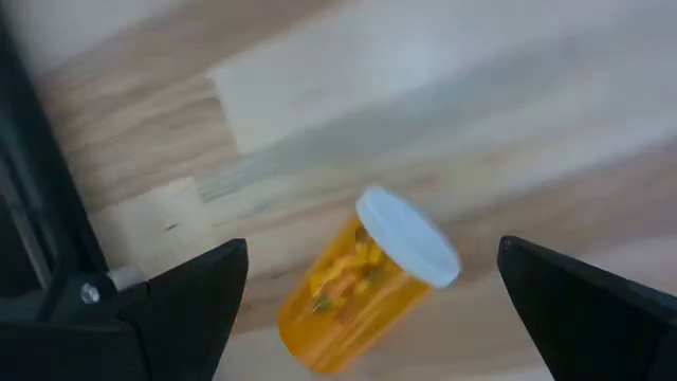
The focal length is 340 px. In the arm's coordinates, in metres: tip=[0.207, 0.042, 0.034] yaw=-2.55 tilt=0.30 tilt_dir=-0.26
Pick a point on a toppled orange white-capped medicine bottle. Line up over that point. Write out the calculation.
Toppled orange white-capped medicine bottle: pixel (360, 277)
Going straight down, the gripper lands at: (375, 246)
Error right in the picture ≈ -0.007 m
Error up in the picture ≈ -0.014 m
Picture right, in the arm's axes = (cos(yaw), sin(yaw)) = (cos(-2.55), sin(-2.55)) = (-0.830, -0.558)
Picture up, in the arm's axes = (-sin(yaw), cos(yaw)) = (0.558, -0.830)
Move = error right × picture right + error up × picture up = -0.007 × (-0.830, -0.558) + (-0.014) × (0.558, -0.830) = (-0.002, 0.016) m
New position = tip + move = (0.207, 0.042) + (-0.002, 0.016) = (0.205, 0.058) m
Length of the move = √((-0.002)² + 0.016²) = 0.016 m
Lined up before moving (within 0.02 m)? 0.016 < 0.02, so yes
